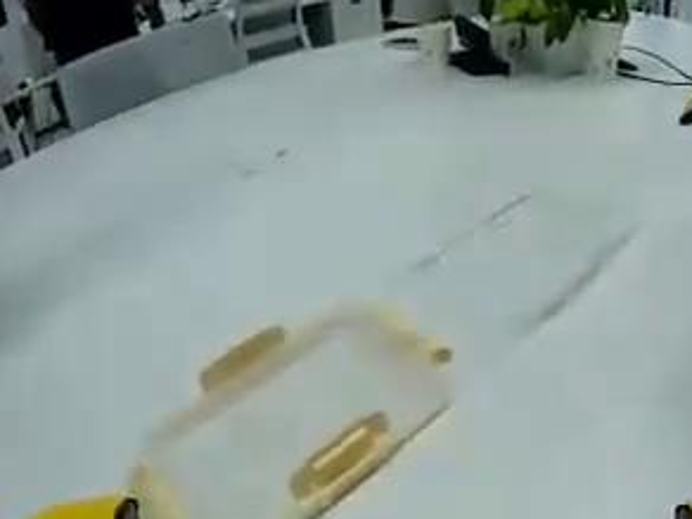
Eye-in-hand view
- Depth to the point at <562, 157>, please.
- 52.0 cm.
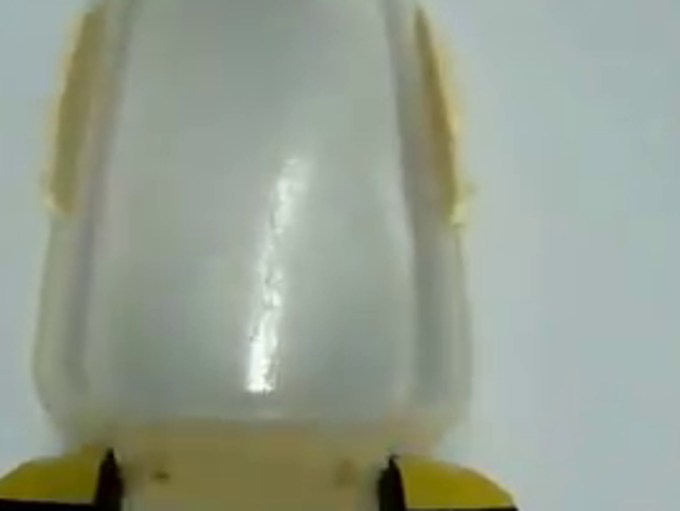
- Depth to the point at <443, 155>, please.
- 15.4 cm.
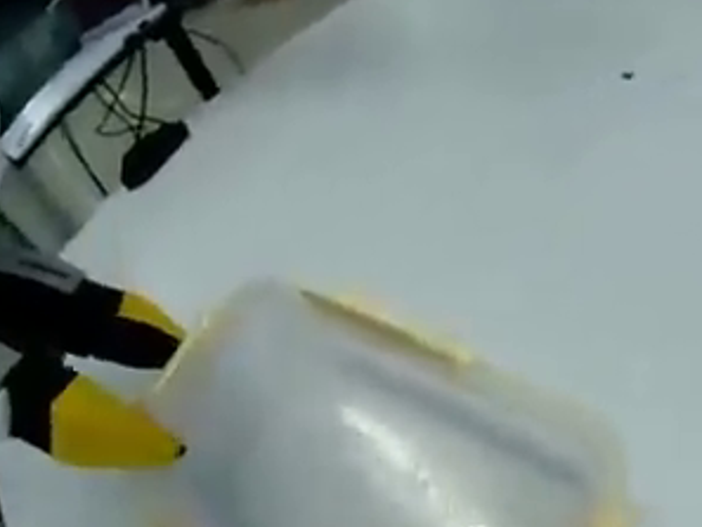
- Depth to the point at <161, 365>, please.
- 21.5 cm.
